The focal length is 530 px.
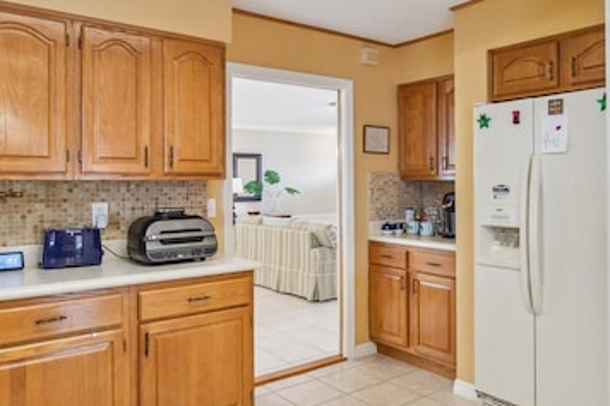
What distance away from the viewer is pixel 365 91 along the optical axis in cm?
424

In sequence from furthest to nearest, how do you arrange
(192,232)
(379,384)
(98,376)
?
(379,384), (192,232), (98,376)

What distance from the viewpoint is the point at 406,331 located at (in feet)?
12.9

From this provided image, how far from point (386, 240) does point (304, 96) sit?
3.18 metres

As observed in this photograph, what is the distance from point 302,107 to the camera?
7.72 metres

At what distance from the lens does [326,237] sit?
5.93 meters

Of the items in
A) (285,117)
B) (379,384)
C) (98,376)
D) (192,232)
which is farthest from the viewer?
(285,117)

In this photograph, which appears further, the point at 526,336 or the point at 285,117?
the point at 285,117

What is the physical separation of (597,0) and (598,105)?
0.60 meters

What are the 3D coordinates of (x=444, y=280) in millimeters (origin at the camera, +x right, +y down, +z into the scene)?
(993, 545, 3625)

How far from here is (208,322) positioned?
2.78m

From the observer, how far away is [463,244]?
11.1 feet

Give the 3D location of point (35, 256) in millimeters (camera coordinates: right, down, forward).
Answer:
(-1381, 277, 2847)

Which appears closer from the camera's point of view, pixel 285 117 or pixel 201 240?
pixel 201 240

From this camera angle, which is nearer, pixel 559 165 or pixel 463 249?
pixel 559 165

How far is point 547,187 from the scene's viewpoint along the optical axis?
269 centimetres

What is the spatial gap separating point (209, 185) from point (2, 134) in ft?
3.90

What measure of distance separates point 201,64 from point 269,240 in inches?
151

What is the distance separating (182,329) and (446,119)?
8.29 ft

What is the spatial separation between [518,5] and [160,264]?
2.52 m

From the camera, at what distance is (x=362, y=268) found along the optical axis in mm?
4239

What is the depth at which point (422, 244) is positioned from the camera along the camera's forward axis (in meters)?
3.77

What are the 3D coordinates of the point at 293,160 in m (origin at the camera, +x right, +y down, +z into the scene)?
(-0.20, -0.88, 10.95)
